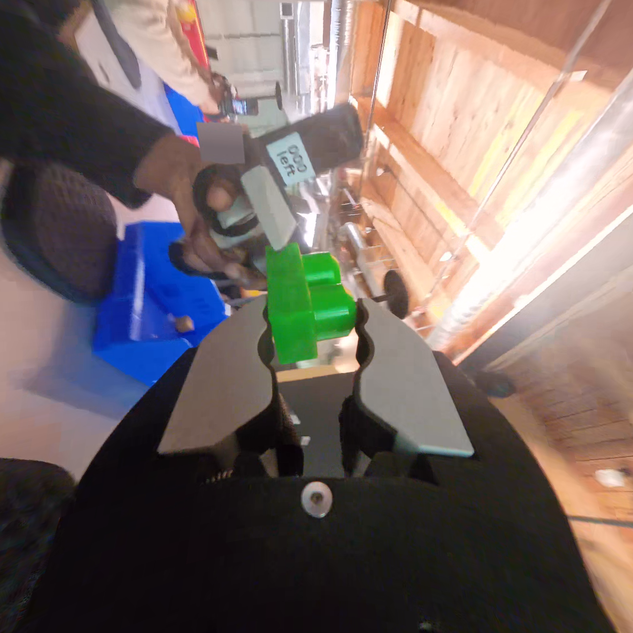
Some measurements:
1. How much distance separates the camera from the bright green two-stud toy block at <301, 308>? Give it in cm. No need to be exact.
11 centimetres
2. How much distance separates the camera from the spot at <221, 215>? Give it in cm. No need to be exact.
18 centimetres
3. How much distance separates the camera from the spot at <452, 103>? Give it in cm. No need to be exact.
304 centimetres
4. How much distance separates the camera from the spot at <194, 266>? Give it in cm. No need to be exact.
22 centimetres
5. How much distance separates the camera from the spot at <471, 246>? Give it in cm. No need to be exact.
272 centimetres
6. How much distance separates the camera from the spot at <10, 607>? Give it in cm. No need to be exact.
16 centimetres
